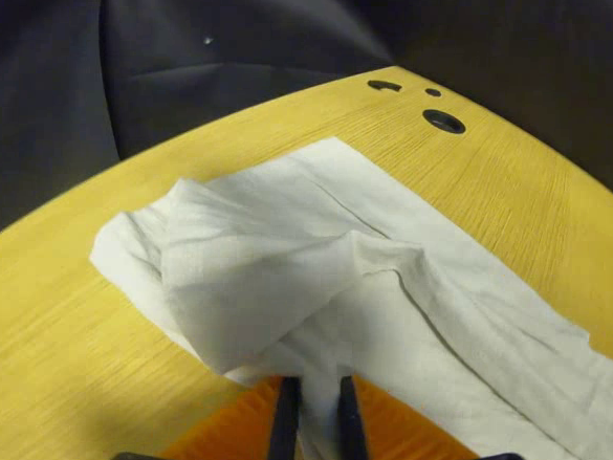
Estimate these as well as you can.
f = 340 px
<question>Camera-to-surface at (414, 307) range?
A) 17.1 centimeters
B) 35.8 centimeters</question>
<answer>A</answer>
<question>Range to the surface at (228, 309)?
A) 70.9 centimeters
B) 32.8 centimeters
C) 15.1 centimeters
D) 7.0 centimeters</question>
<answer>C</answer>
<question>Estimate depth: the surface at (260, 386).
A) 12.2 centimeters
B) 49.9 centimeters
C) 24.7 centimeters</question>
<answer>A</answer>
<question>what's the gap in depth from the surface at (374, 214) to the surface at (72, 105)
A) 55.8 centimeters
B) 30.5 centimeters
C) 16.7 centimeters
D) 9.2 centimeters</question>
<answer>C</answer>
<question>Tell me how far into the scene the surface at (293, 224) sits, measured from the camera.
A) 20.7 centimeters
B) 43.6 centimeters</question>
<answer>A</answer>
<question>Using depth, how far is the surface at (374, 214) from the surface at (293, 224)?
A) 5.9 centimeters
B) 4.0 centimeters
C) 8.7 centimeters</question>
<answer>A</answer>
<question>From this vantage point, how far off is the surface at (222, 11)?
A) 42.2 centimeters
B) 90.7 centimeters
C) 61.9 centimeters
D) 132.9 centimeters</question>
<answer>A</answer>
